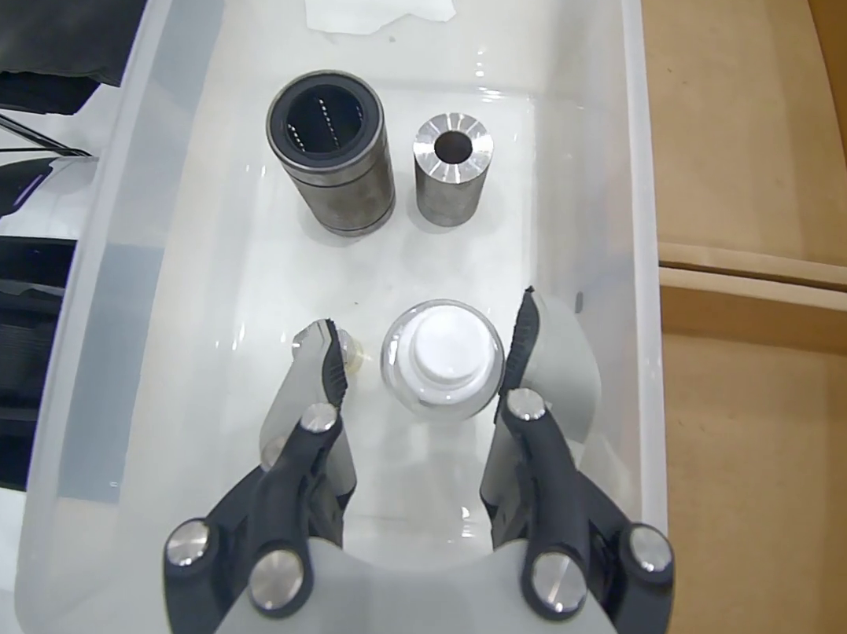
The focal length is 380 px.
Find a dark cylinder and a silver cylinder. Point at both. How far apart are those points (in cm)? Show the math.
Dark cylinder: at (332, 158), depth ~ 15.8 cm
Silver cylinder: at (452, 168), depth ~ 17.7 cm
Offset across the image ~ 5.2 cm
Depth offset = 17.7 - 15.8 = 1.9 cm
Total distance = sqrt(offset across the image**2 + depth offset**2) = sqrt(5.2**2 + 1.9**2) = 5.5 cm
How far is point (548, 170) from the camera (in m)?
0.225
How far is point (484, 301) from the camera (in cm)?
22.1
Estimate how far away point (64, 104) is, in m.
0.410
